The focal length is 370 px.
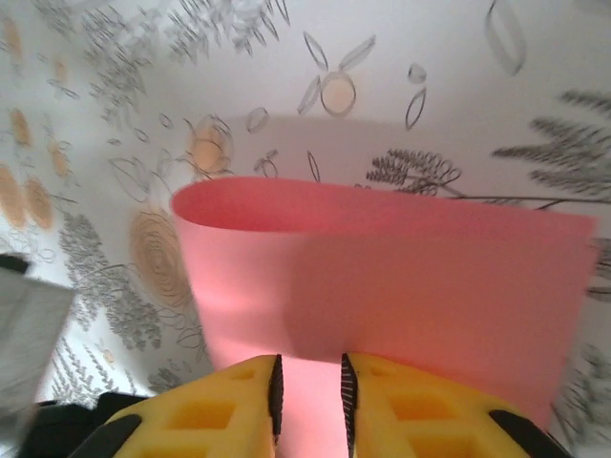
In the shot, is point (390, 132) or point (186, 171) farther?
point (186, 171)

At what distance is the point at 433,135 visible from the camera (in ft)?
0.251

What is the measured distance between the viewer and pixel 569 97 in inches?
2.46

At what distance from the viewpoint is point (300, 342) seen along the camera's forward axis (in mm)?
101

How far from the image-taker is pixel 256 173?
0.349 ft

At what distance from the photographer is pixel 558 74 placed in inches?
2.46

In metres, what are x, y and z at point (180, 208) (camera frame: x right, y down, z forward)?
(-0.037, -0.006, 0.107)

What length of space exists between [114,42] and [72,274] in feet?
0.422

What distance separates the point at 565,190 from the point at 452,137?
2.2 centimetres

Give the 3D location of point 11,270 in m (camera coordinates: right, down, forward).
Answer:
(-0.069, 0.010, 0.085)

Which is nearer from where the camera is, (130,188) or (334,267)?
(334,267)

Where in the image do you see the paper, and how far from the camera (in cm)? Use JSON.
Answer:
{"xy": [382, 277], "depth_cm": 8.4}

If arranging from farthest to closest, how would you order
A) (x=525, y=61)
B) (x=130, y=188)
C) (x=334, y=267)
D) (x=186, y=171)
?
(x=130, y=188) > (x=186, y=171) > (x=334, y=267) > (x=525, y=61)

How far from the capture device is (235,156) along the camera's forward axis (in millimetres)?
109

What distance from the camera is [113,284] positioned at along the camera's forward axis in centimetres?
17.4

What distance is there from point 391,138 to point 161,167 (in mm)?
85

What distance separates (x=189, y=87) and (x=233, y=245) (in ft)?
0.169

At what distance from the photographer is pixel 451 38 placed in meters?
0.070
